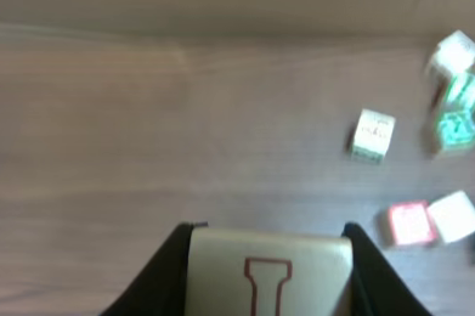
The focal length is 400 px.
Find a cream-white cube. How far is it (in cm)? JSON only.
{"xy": [373, 131], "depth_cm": 32.7}
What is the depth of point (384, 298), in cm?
6.1
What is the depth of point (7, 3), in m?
0.39
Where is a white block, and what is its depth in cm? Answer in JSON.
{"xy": [452, 210], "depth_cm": 29.7}
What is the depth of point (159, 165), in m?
0.36
